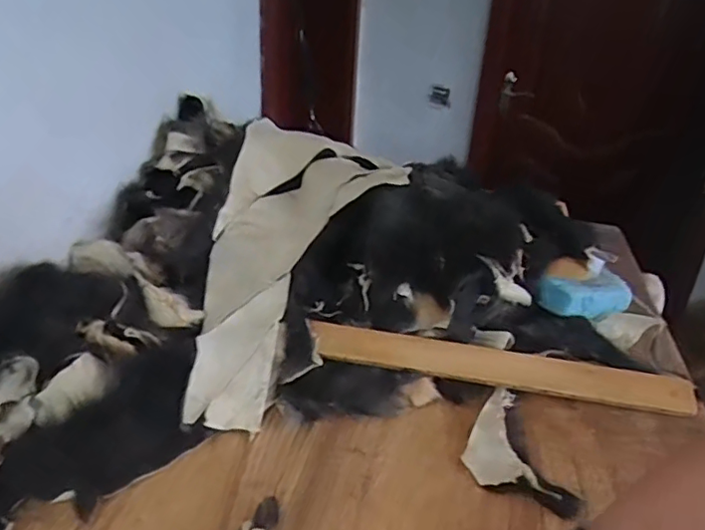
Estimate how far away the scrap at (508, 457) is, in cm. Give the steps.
Endpoints: (494, 389), (574, 517)
Real size: about 15.9 cm
Size in pixels = sqrt((574 - 494)^2 + (517 - 389)^2) = 151 px
Focal length: about 590 px
Distance from the camera = focal length * real size / size in pixels = 590 * 15.9 / 151 = 62.1 cm
